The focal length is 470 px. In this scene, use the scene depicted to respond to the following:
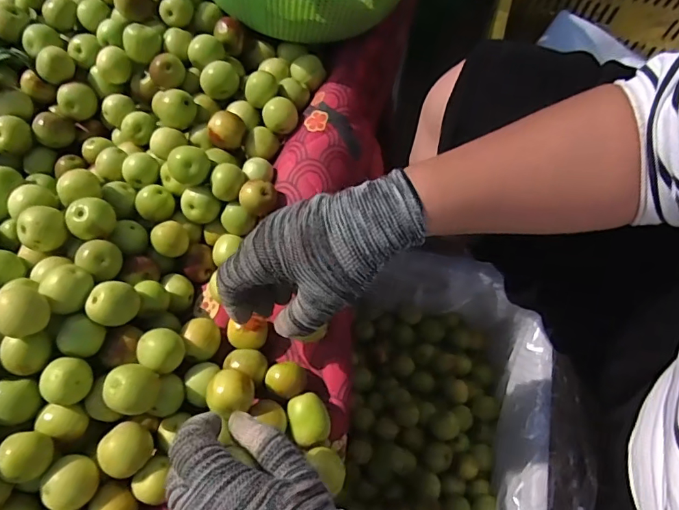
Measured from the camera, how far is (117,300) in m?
0.34

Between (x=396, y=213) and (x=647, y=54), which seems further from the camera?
(x=647, y=54)

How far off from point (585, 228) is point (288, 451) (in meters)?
0.25

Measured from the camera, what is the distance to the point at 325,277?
0.28 metres

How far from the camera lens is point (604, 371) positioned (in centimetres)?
45.1

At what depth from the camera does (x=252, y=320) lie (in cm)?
37.1

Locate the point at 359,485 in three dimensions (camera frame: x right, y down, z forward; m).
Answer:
(0.026, 0.293, 0.600)

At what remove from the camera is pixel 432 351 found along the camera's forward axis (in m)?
0.67

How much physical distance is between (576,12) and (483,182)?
78.9 cm

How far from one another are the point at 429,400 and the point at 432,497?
0.13 metres

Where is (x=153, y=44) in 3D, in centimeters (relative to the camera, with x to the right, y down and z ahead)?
(-17.6, -19.9, 44.3)

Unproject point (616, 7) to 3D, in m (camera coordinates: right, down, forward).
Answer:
(0.485, -0.434, 0.845)

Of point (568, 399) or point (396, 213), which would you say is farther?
point (568, 399)

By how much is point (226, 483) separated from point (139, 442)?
118 millimetres

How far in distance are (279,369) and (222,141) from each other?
20.3 cm

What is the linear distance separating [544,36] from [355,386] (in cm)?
74.3

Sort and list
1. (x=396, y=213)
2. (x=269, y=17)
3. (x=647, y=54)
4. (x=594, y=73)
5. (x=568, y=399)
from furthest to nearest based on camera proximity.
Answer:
1. (x=647, y=54)
2. (x=568, y=399)
3. (x=269, y=17)
4. (x=594, y=73)
5. (x=396, y=213)

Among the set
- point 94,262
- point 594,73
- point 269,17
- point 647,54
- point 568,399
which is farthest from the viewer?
point 647,54

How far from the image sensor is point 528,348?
0.55 meters

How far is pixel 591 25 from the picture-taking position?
883 millimetres

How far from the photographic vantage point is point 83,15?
478mm

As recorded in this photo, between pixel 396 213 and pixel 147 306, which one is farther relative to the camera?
pixel 147 306

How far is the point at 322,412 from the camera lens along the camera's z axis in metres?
0.36
